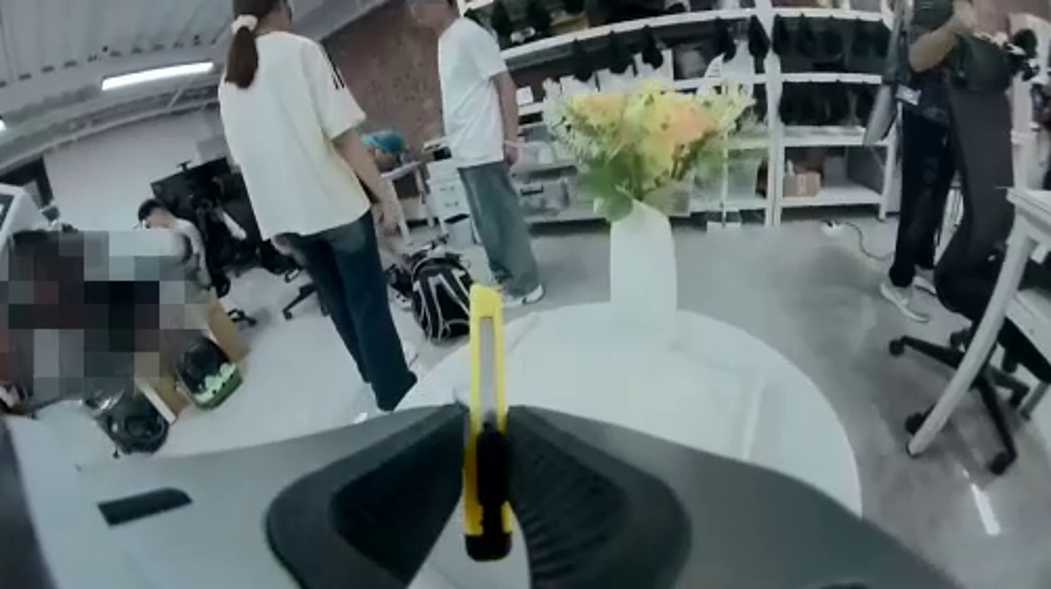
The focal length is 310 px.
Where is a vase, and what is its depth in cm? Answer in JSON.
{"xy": [640, 237], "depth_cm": 28.9}
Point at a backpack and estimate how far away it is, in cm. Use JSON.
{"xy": [441, 281], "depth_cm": 143.5}
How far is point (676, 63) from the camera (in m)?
1.684
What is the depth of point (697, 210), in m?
1.869
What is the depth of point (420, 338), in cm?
161.5
